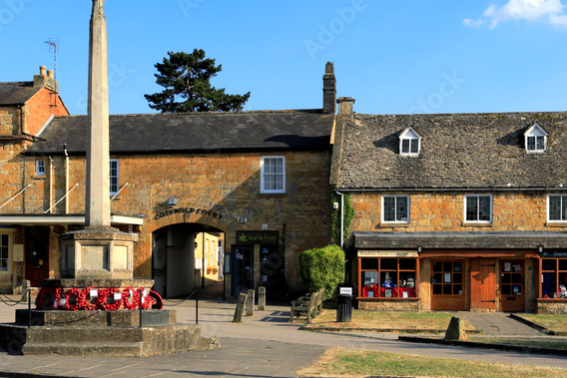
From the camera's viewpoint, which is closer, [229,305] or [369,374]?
[369,374]

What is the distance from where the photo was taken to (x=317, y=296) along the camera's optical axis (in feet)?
82.4

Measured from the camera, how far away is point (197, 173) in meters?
32.1

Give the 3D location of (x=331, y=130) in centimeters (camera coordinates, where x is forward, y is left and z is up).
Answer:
(3236, -213, 259)

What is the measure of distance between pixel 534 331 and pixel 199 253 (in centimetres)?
2809

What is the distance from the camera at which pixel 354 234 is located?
29986 mm

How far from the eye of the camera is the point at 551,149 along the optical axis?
31366mm

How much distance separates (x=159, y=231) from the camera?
33.2m

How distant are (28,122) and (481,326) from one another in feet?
71.4

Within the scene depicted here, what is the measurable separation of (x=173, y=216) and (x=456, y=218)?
1199cm

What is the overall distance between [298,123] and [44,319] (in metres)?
20.5

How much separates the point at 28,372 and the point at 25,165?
22.7 m

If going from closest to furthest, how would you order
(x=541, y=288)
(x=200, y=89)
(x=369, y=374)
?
(x=369, y=374) < (x=541, y=288) < (x=200, y=89)

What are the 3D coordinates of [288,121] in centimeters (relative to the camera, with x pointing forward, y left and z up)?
(3384, -25, 312)

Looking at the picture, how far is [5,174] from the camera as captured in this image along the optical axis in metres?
32.9

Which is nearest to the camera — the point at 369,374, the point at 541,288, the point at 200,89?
the point at 369,374

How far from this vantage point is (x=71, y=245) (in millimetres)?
15135

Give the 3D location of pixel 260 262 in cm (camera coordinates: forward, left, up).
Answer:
(3167, 100, -314)

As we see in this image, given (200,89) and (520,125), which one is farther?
(200,89)

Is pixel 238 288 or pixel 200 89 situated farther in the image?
pixel 200 89

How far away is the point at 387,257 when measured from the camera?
2933 cm

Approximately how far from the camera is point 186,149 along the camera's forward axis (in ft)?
106

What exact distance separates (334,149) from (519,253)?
846cm
